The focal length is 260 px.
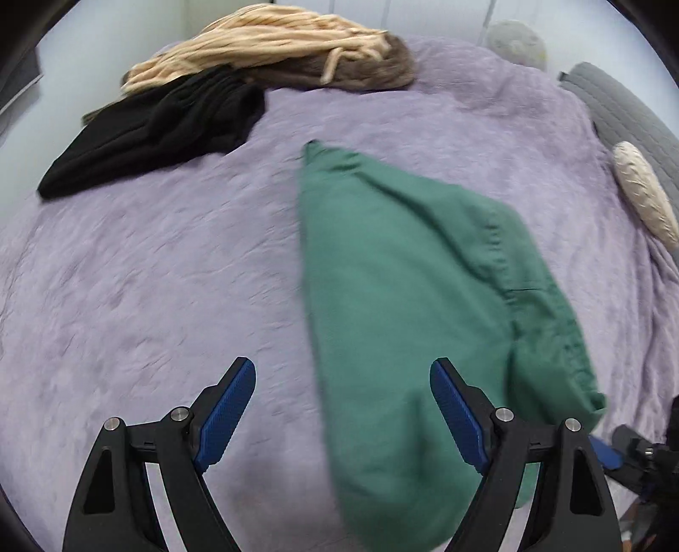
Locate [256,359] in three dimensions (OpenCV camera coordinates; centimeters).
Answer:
(-6.1, 5.2, 17.6)

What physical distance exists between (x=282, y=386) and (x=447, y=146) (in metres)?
0.44

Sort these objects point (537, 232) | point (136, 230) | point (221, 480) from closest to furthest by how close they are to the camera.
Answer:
point (221, 480) → point (136, 230) → point (537, 232)

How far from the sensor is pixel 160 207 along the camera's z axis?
0.24 m

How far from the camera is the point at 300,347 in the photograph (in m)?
0.19

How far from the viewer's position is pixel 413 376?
0.16 metres

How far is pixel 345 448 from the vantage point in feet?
0.46

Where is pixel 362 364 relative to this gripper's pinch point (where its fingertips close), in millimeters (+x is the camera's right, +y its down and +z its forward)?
(13, 14, 30)

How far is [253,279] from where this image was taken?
207mm

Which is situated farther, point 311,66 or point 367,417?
point 311,66

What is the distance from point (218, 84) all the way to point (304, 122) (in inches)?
6.06

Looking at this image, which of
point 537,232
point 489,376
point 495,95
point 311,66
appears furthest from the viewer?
point 495,95

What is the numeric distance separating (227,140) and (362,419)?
14.04 inches

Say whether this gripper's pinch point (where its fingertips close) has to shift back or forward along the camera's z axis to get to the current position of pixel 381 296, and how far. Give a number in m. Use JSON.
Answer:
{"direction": "forward", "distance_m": 0.051}

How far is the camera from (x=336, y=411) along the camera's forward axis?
15.0 centimetres

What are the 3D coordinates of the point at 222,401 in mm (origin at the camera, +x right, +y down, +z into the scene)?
(-40, 38, 77)

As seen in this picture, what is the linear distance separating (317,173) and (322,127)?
181 mm

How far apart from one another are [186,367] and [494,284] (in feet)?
0.84

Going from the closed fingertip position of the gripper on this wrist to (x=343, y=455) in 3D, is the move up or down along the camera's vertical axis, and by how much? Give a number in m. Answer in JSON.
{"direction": "down", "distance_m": 0.068}

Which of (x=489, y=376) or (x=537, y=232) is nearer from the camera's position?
(x=489, y=376)

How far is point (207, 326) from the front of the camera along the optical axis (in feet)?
0.59

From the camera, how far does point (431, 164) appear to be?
33.8 cm

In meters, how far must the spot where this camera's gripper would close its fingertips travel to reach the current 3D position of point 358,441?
0.06

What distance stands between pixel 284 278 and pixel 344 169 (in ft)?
0.39

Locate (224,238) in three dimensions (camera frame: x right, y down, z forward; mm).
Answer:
(-110, -46, 227)

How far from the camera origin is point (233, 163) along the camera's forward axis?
285 mm

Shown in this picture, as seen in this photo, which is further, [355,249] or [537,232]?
[537,232]
